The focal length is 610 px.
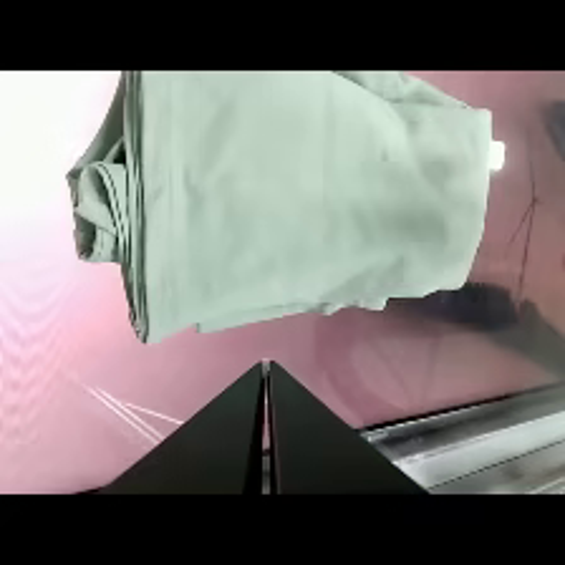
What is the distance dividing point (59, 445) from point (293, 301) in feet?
0.600

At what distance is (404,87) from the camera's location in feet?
1.485

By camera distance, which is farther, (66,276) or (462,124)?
(462,124)

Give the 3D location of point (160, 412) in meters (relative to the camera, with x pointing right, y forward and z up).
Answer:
(-0.067, 0.395, -0.078)

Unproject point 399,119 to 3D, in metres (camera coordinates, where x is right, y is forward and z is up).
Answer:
(0.102, 0.454, 0.130)

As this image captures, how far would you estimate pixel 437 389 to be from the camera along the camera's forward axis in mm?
582

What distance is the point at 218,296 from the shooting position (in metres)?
0.395

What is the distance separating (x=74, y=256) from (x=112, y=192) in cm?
4.1

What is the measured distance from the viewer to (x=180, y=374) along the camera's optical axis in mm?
398

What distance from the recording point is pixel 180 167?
362 mm

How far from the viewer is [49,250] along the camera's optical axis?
1.082ft

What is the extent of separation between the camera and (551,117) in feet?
1.949

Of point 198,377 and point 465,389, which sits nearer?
point 198,377

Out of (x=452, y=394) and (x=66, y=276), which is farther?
(x=452, y=394)

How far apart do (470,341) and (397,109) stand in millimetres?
258

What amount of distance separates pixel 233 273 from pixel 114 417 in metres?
0.118

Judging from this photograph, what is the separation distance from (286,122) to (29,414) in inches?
9.48

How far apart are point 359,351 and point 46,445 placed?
25.5cm

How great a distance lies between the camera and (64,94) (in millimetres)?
318

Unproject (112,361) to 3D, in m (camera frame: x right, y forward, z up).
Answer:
(-0.091, 0.367, -0.042)

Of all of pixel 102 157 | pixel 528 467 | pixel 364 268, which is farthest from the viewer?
pixel 528 467

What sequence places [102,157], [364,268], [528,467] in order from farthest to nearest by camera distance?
[528,467]
[364,268]
[102,157]

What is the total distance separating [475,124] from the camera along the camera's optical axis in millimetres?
485
